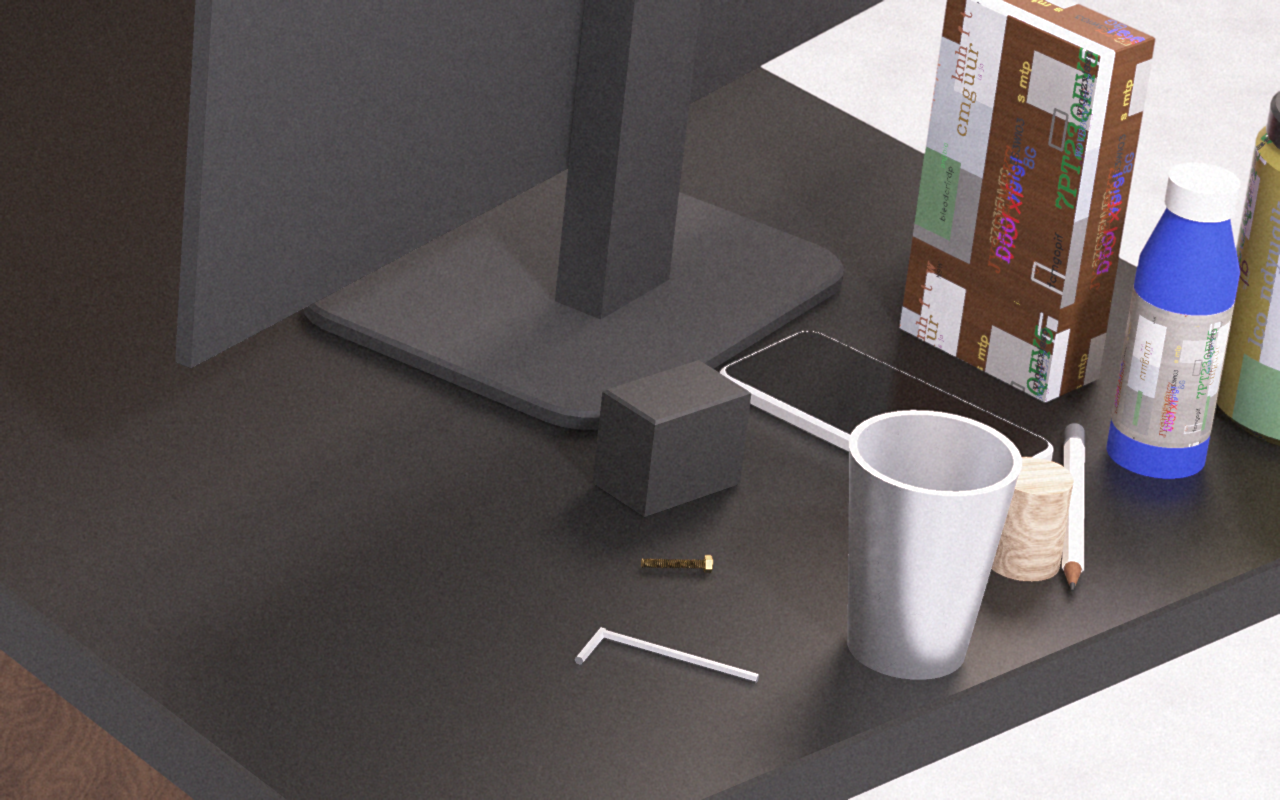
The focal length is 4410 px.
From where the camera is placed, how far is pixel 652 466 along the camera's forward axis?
1.809 m

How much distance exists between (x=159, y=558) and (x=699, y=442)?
23.1cm

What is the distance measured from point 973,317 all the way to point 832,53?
2063 millimetres

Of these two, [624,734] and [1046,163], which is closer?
[624,734]

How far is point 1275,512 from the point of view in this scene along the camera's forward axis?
1.880 meters

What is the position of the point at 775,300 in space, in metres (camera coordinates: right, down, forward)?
(0.061, -0.045, 1.988)

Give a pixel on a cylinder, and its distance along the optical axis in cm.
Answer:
(1035, 522), 179.4 cm

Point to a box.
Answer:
[1026,189]

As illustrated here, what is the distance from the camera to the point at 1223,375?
1942 mm

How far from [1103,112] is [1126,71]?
0.020m

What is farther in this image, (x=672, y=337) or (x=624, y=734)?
(x=672, y=337)

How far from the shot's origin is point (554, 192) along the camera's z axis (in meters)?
2.064

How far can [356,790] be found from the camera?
5.319 feet

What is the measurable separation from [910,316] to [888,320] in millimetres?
17

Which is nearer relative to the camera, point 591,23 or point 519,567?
point 519,567

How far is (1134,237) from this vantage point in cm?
372.5

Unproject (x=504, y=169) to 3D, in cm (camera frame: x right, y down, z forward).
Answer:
(-5.8, -9.9, 189.2)

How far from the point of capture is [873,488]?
1691 mm

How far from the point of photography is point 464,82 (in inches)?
72.42
